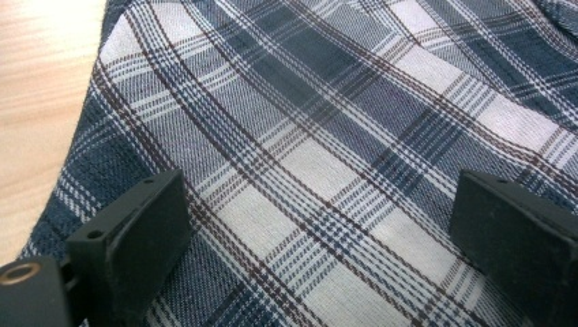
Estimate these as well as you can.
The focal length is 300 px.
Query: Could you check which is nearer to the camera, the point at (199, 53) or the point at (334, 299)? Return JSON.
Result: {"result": "point at (334, 299)"}
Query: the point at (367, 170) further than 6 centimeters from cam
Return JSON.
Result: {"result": true}
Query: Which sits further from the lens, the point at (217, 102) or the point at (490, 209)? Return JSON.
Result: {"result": "point at (217, 102)"}
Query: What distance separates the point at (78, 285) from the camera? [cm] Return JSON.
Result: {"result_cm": 5.6}
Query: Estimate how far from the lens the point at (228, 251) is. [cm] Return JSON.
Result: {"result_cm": 8.6}
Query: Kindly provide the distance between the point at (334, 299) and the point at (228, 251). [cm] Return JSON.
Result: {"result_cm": 3.3}
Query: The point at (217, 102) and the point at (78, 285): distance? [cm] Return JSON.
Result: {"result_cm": 7.3}
